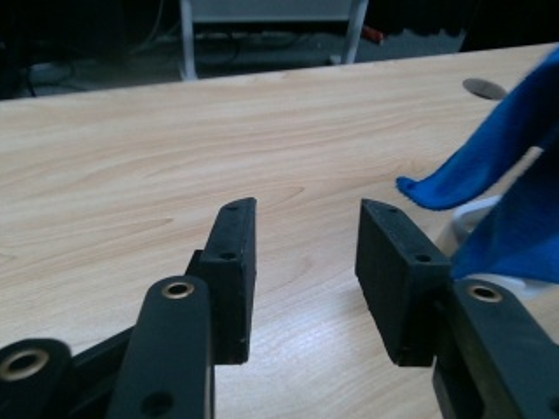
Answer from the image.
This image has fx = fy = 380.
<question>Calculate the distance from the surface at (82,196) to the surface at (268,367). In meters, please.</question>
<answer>In the real scene, the surface at (82,196) and the surface at (268,367) are separated by 0.170 m, point to point.</answer>
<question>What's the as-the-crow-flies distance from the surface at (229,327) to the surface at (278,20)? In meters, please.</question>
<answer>The distance from the surface at (229,327) to the surface at (278,20) is 1.713 m.</answer>
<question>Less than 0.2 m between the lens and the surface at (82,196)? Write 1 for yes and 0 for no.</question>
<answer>0</answer>
